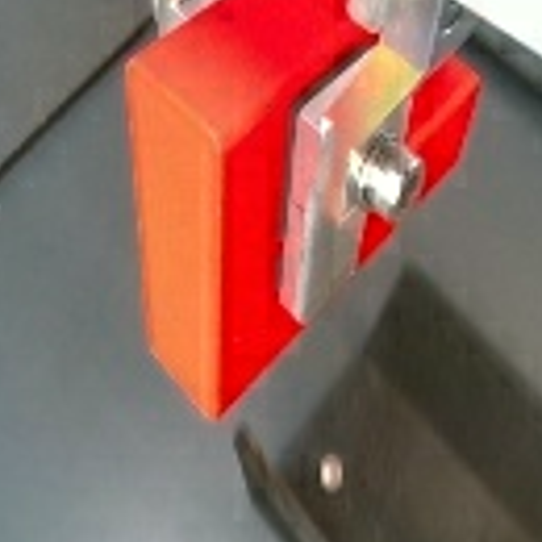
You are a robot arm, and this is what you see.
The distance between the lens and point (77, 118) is 15 in.
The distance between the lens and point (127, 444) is 13 in.
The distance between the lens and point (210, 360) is 6 in.
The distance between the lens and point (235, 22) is 5 in.
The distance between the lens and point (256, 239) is 5 in.
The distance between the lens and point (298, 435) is 12 in.
